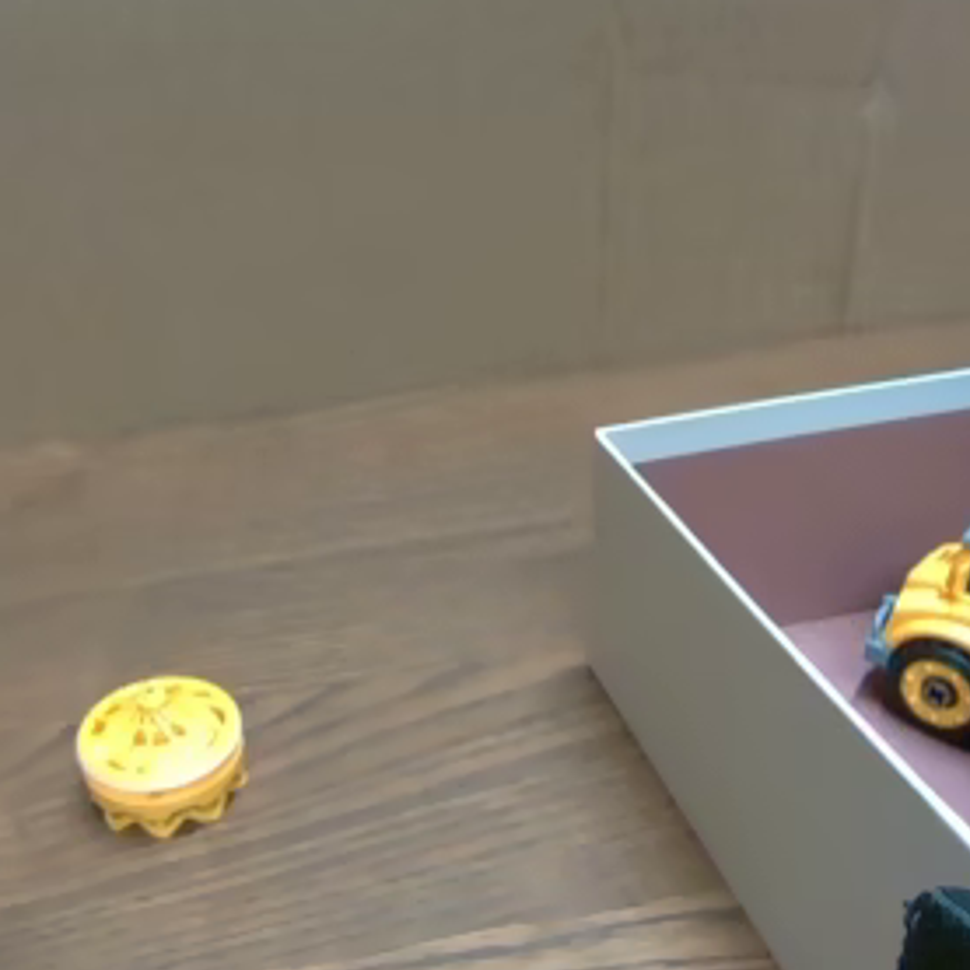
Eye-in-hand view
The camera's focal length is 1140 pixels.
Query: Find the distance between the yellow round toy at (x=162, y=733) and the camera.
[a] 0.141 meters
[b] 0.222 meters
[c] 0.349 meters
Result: c
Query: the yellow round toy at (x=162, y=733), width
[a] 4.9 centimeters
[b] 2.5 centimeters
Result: a
